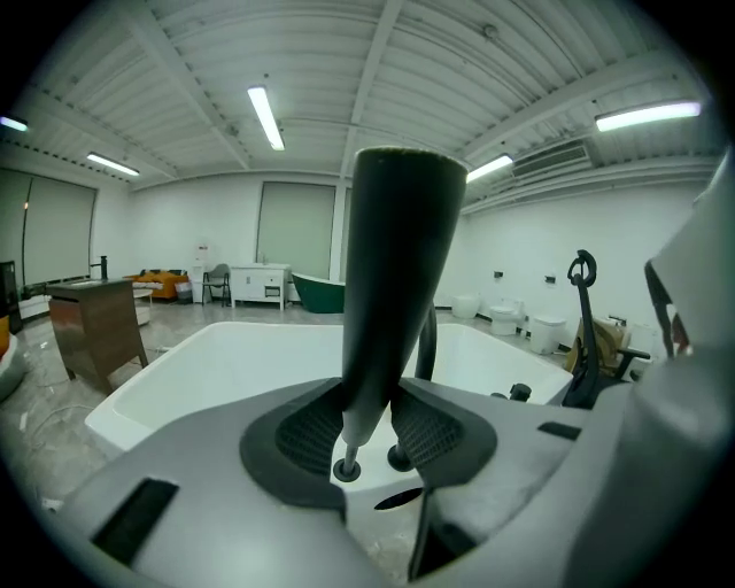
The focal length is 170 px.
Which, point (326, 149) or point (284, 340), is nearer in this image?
point (284, 340)

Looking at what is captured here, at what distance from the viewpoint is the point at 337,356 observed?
0.856 meters

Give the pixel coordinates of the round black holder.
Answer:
(345,469)

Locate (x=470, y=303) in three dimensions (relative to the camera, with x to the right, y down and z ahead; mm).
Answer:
(2273, 216, 3478)

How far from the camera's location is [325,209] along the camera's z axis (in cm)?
341.2

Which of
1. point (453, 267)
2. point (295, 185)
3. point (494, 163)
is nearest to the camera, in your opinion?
point (494, 163)

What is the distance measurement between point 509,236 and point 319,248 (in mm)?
4054

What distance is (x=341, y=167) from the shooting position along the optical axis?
9.338ft

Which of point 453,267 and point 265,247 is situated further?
point 453,267

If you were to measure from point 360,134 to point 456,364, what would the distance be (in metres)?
3.203

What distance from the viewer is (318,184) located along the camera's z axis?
128.15 inches

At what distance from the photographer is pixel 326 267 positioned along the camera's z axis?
142.83 inches

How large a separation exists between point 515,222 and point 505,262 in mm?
878

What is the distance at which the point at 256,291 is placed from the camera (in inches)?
109.00

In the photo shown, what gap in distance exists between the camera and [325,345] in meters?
0.849

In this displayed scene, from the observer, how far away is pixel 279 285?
112.73 inches

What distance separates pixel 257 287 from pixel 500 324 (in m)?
4.316

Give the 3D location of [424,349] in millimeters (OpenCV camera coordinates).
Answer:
(74, 72, 212)
